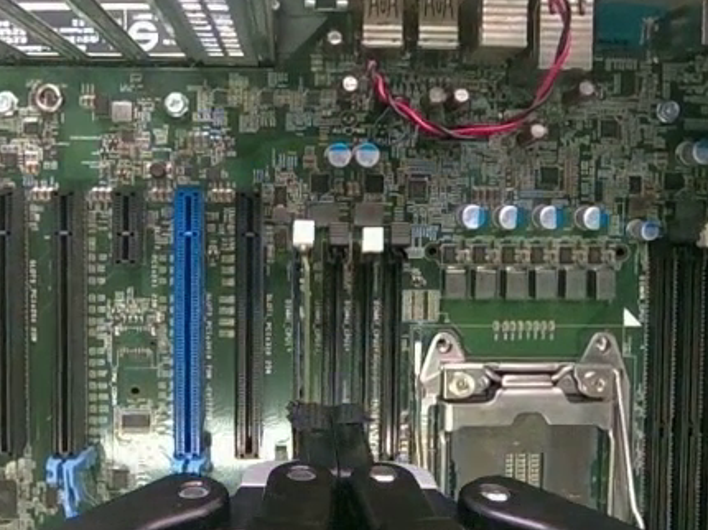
Does the spot at pixel [295, 17] fall at a range of less than 0.09 meters from the camera?
(1) Yes (2) No
2

Quick one: depth of the spot at pixel [422, 148]?
(1) 0.23 meters (2) 0.13 meters
1

Estimate the distance between the camera and the spot at pixel [573, 221].
(1) 0.09 meters (2) 0.06 meters (3) 0.15 meters (4) 0.23 meters
4

Distance from camera to the spot at pixel [417, 181]: does it exceed 0.4 meters?
(1) No (2) Yes
1

How far away from the viewer does the spot at pixel [634, 496] sit?
(1) 0.24 meters (2) 0.41 meters
1

What's the distance from my viewpoint to the spot at pixel [361, 290]?
(1) 0.03 meters (2) 0.12 meters (3) 0.06 meters (4) 0.23 meters
4

Calculate the distance from the spot at pixel [417, 181] to the spot at pixel [634, 496].
(1) 0.44 meters (2) 0.14 meters (3) 0.20 meters (4) 0.30 meters
2

If I'm looking through this camera, how far away is the spot at pixel [692, 517]?
(1) 0.06 meters (2) 0.15 meters (3) 0.25 meters (4) 0.09 meters
3

